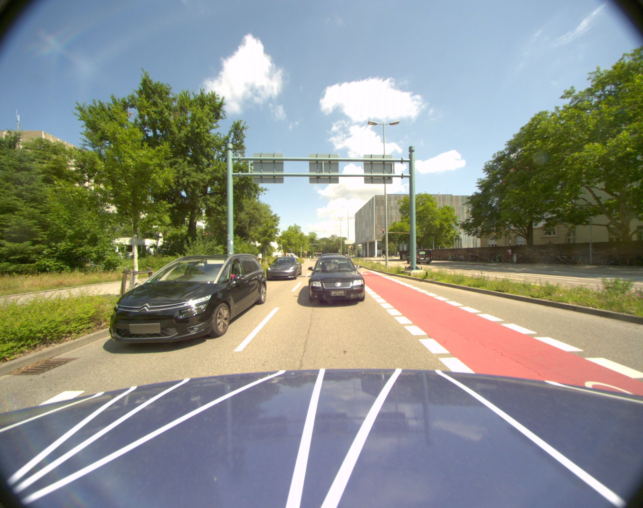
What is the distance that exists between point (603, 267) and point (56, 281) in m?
37.9

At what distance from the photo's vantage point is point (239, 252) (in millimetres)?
28236

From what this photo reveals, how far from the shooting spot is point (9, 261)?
11.2 m

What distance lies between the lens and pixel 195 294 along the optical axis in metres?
4.18

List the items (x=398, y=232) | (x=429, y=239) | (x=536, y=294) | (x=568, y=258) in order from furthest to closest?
(x=429, y=239) → (x=398, y=232) → (x=568, y=258) → (x=536, y=294)

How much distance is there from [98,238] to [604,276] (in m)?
32.4

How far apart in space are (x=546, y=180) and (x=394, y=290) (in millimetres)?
24868

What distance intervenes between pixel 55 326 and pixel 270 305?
4642mm

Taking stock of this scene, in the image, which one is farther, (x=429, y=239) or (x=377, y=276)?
(x=429, y=239)

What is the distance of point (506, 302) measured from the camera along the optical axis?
6.70 metres

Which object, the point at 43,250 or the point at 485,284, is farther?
the point at 43,250

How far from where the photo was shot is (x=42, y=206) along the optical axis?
12659mm

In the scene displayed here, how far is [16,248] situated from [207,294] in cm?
1464

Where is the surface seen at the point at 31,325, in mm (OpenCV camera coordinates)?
(-4809, 1141, 3728)

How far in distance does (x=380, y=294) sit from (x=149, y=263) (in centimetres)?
1739

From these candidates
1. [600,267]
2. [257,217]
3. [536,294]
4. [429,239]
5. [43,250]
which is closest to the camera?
[536,294]

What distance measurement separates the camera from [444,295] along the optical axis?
322 inches

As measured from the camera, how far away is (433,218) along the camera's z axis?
1898 inches

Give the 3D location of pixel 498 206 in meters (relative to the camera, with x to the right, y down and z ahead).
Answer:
(21.41, -6.16, 27.59)

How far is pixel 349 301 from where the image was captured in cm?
625

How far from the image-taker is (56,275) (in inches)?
467

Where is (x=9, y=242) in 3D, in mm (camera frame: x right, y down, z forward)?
(-16166, -707, 11655)

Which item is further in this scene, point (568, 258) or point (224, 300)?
point (568, 258)
